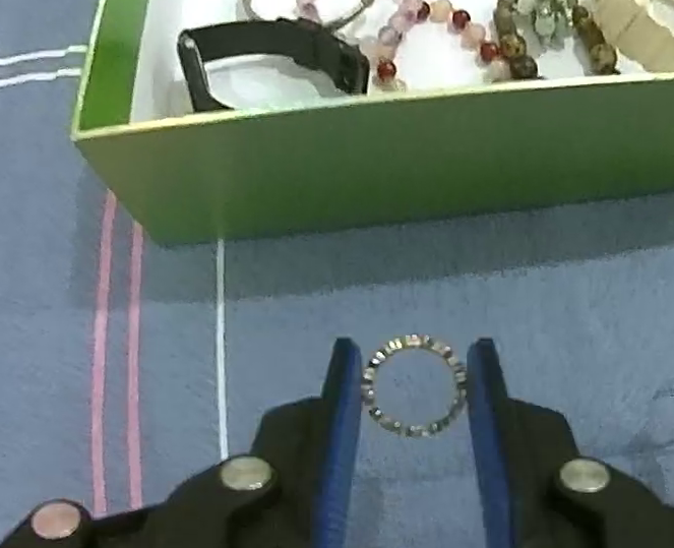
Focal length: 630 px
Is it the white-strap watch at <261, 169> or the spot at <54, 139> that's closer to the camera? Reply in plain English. The camera can't see the white-strap watch from here.
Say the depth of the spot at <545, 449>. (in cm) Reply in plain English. The distance from the camera to the spot at <545, 449> is 8.8cm.
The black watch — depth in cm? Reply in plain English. From where the picture was taken, the black watch is about 24.5cm away.
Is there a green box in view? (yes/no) yes
